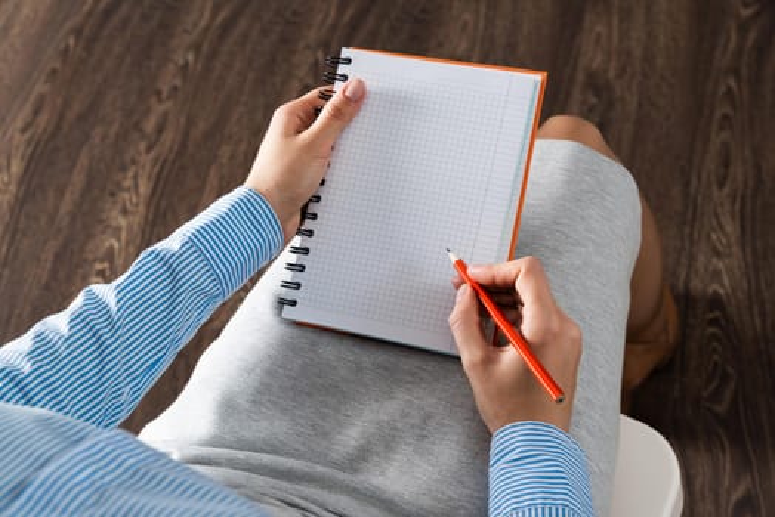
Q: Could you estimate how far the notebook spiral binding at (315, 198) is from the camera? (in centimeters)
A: 85.8 centimeters
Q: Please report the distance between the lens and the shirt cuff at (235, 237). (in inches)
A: 32.7 inches
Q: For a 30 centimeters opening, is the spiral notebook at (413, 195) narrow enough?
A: Yes
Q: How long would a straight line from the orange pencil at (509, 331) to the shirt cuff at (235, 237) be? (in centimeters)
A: 20.9 centimeters
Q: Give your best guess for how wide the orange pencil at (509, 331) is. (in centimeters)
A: 0.6 centimeters
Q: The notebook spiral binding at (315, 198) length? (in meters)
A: 0.189 meters
